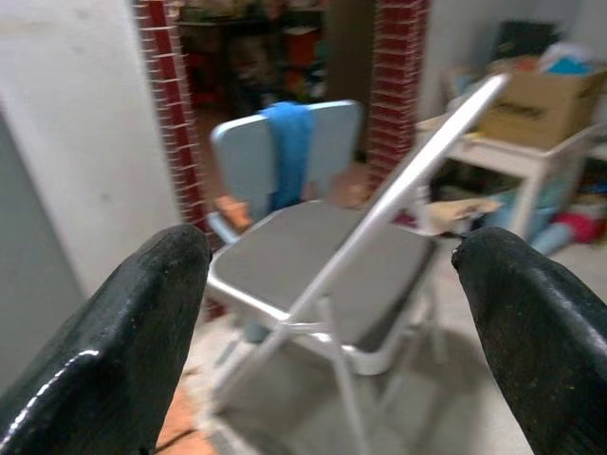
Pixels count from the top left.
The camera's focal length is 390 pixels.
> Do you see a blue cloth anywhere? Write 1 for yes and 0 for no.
1
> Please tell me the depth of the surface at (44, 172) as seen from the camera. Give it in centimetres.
From the viewpoint of this photo, the surface at (44, 172) is 75.9 centimetres away.
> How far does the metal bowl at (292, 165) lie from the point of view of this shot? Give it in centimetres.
This photo doesn't show any metal bowl.
